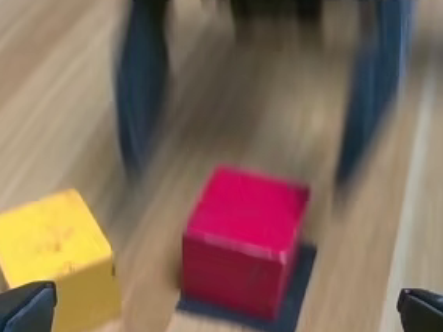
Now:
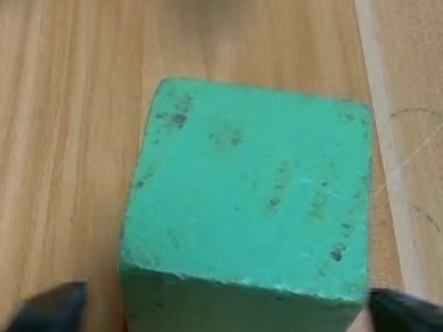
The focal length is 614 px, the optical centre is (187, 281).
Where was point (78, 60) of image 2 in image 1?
[221, 109]
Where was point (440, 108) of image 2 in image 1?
out of view
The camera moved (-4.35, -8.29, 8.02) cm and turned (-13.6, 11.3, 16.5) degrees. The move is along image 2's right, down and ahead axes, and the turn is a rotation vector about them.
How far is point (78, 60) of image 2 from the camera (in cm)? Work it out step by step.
In image 1: (221, 109)
Lens distortion: small
With the camera's turn undone = (221, 109) rotated by (13.6, -11.3, -16.5) degrees = (18, -50)
Parallax in y = -50 - 60 = -110 px
Pixels from centre = -50 - 281 = -331 px
Depth = (focal length * move down - pixels from centre * move ahead) / parallax = (614 * (-8.29) - (-331) * 8.02) / (-110) = (-5090.06 - (-2654.62)) / (-110) = -2435.44 / (-110) = 22.1 cm
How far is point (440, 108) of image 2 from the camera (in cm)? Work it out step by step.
In image 1: out of view, so can't triangulate
Depth: about 21.5 cm
